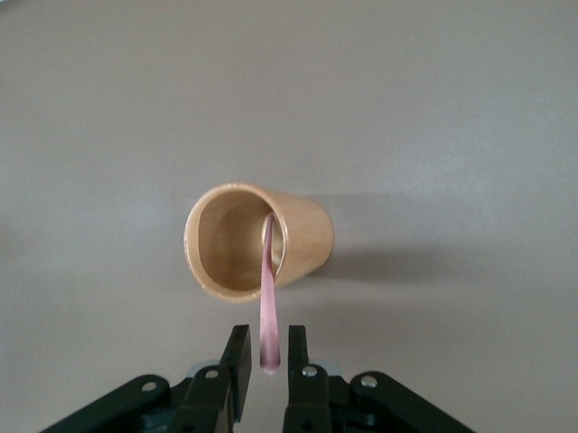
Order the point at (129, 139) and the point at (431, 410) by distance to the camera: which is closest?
It's the point at (431, 410).
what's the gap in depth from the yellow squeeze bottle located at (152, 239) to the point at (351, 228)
I can't answer that: there isn't a yellow squeeze bottle in the photo.
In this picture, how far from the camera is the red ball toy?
I can't answer that: there isn't a red ball toy in the photo.
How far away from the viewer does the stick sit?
That's 6.8 in.
